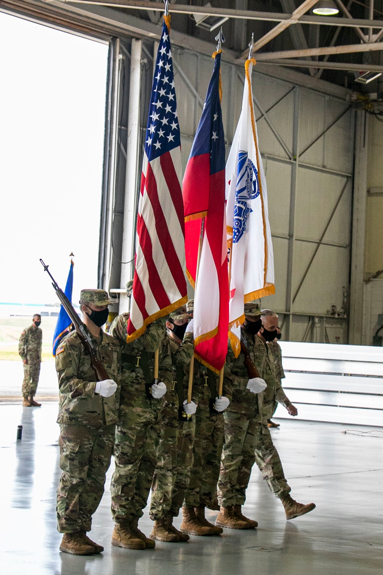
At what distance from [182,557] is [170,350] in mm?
1457

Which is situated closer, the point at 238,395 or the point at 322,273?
the point at 238,395

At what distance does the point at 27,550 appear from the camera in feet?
16.3

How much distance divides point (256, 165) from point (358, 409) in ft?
30.2

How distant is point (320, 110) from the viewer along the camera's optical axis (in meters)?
20.9

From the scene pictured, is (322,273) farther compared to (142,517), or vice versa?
(322,273)

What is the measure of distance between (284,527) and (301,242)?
1477cm

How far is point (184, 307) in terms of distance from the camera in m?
6.03

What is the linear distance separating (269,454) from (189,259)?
179cm

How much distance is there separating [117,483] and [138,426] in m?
0.40

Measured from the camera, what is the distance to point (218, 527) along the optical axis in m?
5.72

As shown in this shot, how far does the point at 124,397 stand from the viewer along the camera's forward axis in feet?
16.8

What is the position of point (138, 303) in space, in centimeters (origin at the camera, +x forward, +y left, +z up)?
(544, 39, -12)

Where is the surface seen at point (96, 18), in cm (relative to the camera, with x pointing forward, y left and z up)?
(1563, 198, 561)

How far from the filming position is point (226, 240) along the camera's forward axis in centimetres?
623

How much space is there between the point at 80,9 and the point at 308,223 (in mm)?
8597

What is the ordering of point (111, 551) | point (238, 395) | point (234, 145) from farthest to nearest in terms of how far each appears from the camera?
point (234, 145) > point (238, 395) > point (111, 551)

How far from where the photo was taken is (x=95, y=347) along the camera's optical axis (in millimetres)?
4957

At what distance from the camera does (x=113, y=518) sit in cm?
514

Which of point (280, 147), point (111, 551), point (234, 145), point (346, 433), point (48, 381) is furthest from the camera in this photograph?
point (48, 381)

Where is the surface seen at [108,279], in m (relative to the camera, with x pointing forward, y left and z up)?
(16.52, 1.83, 0.18)

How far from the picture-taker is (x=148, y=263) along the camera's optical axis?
18.6ft

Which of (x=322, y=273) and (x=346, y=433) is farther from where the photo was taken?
(x=322, y=273)
